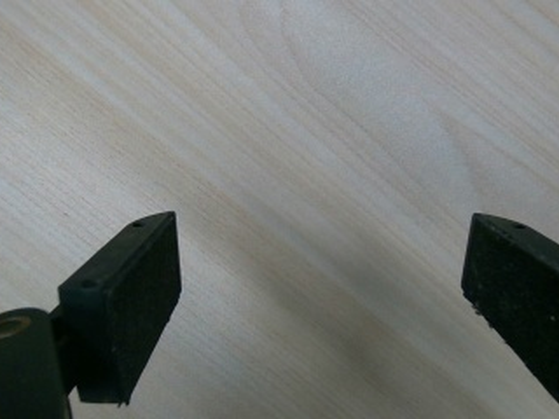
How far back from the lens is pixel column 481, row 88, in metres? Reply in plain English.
In camera coordinates, pixel column 481, row 88 has a depth of 0.131 m.

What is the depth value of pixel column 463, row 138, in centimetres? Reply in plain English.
The depth of pixel column 463, row 138 is 13.2 cm.

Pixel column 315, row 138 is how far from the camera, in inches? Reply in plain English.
The camera is separated from pixel column 315, row 138 by 5.2 in.

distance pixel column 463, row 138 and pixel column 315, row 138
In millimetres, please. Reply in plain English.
The vector from pixel column 463, row 138 to pixel column 315, row 138 has a length of 52 mm.

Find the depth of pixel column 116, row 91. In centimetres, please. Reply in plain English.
In camera coordinates, pixel column 116, row 91 has a depth of 13.4 cm.

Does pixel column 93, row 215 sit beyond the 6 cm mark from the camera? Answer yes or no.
yes

